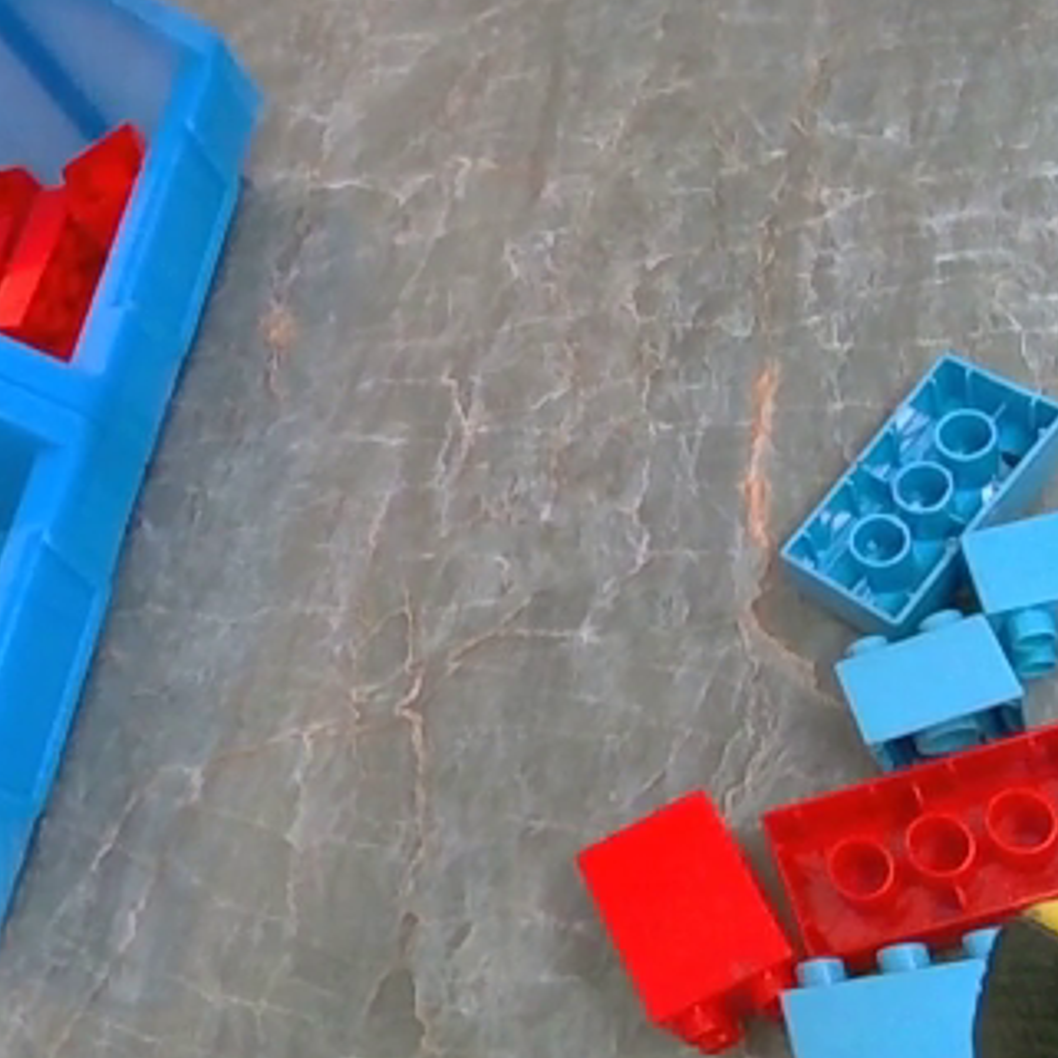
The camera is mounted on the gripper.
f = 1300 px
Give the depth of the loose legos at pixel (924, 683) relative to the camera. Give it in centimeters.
26.4 centimeters
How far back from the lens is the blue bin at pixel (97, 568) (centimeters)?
38.8 centimeters
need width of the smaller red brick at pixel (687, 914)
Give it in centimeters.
3.2 centimeters
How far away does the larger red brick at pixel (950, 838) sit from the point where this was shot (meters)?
0.260 meters
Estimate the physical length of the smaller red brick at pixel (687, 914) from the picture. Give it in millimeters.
48 millimeters
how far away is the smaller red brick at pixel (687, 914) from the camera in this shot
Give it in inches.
10.4 inches
